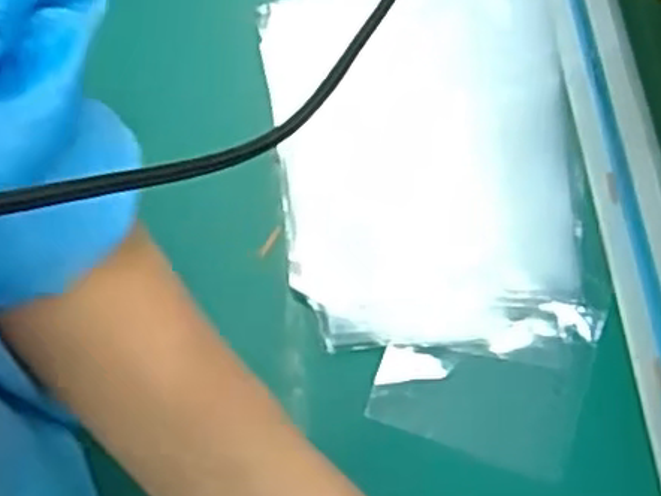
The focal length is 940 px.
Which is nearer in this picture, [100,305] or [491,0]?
[100,305]

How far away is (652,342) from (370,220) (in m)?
0.17

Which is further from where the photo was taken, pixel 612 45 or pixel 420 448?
pixel 612 45

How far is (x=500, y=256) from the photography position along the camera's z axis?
0.51 m

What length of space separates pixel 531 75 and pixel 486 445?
223 millimetres

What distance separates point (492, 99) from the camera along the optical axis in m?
0.55

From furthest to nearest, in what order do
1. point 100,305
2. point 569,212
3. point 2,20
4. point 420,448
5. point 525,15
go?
point 525,15 → point 569,212 → point 420,448 → point 100,305 → point 2,20

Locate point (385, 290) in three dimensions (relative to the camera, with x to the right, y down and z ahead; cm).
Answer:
(2.9, 2.2, 50.2)

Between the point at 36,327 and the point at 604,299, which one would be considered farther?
the point at 604,299

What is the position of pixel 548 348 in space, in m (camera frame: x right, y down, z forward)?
(0.113, 0.053, 0.487)

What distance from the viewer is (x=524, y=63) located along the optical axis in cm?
55.8

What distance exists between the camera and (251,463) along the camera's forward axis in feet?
1.07

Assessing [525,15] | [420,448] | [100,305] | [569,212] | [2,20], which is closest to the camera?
[2,20]

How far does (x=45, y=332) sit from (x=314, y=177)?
0.24 meters

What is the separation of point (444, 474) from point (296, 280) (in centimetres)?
12.7

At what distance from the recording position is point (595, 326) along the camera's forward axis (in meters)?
0.49

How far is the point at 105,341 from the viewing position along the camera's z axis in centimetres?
31.9

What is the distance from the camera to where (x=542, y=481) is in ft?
1.51

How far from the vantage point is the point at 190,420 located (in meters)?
0.33

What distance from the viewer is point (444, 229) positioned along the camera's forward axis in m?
0.51

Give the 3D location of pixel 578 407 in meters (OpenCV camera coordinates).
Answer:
(0.125, 0.081, 0.476)

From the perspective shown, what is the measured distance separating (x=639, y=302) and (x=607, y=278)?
0.02 metres

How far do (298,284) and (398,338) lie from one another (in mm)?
61
